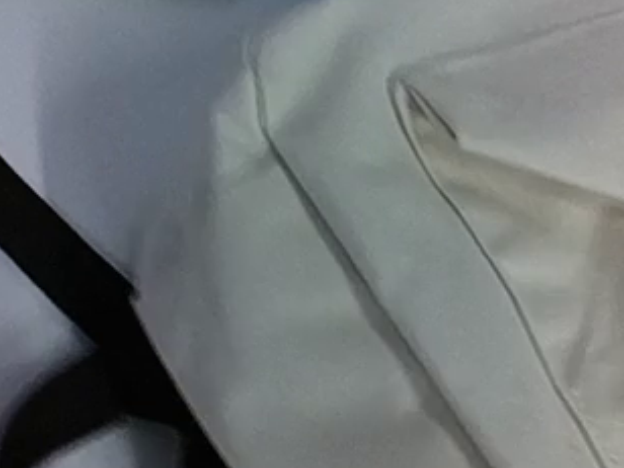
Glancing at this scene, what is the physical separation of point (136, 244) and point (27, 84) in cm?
7.5

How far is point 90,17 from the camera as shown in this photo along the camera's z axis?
26.9cm

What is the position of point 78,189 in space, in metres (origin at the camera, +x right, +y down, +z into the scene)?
(-0.085, -0.015, 0.240)

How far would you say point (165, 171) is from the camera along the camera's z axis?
0.261 meters

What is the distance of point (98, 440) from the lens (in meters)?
0.212

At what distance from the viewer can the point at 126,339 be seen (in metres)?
0.227

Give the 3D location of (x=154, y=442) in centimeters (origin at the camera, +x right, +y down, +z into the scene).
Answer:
(-5.2, 7.0, 22.1)

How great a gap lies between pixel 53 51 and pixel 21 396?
13.3cm

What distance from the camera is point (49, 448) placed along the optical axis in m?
0.203

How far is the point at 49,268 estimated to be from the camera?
223mm

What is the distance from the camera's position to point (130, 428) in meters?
0.219

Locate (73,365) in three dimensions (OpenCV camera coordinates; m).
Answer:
(-0.078, 0.044, 0.215)

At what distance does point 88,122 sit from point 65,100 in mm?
13

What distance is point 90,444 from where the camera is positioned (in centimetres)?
21.0

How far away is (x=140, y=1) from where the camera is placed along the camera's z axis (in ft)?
0.934
